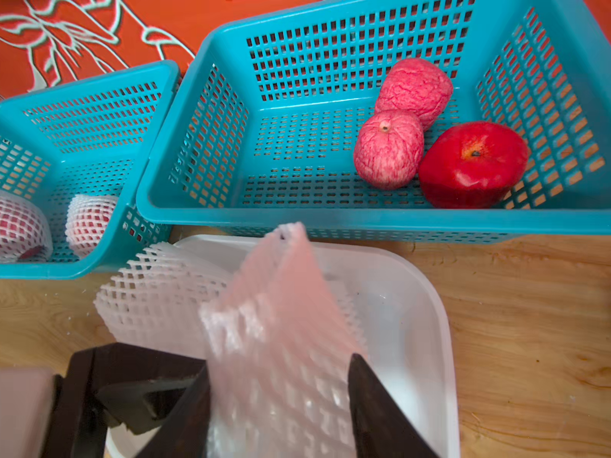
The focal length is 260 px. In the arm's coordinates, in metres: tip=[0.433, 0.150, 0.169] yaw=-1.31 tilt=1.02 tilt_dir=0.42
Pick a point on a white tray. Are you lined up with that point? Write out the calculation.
White tray: pixel (424, 285)
Where the gripper would land if it went straight down: (332, 379)
Error right in the picture ≈ 0.075 m
Error up in the picture ≈ 0.050 m
Picture right, in the arm's axes = (cos(yaw), sin(yaw)) = (cos(-1.31), sin(-1.31)) = (0.258, -0.966)
Picture up, in the arm's axes = (-sin(yaw), cos(yaw)) = (0.966, 0.258)
Move = error right * picture right + error up * picture up = 0.075 * (0.258, -0.966) + 0.050 * (0.966, 0.258) = (0.068, -0.060) m
New position = tip + move = (0.433, 0.150) + (0.068, -0.060) = (0.501, 0.090) m
Distance to move = sqrt(0.068^2 + (-0.060)^2) = 0.091 m
Lined up (within 0.02 m)? 0.091 >= 0.02, so no
